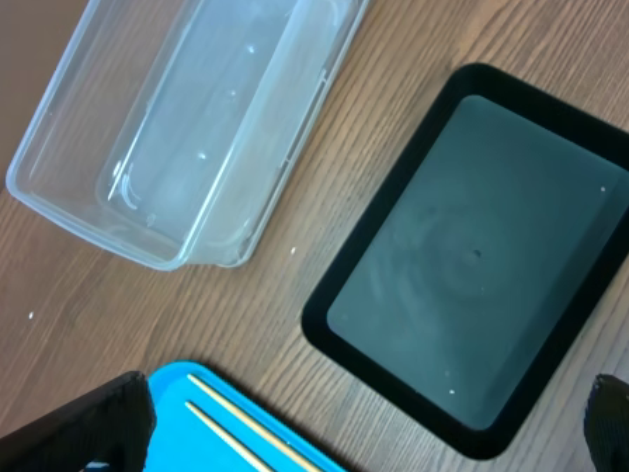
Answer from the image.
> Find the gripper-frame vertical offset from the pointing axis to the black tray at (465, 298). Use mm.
Down by 140 mm.
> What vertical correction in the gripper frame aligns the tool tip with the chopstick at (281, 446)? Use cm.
Down by 26 cm.
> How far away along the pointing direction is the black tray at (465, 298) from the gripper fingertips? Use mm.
255 mm.
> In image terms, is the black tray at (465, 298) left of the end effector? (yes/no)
No.
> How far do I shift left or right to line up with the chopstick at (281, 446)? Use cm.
Left by 8 cm.
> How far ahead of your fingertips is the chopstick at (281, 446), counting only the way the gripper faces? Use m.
0.21 m.
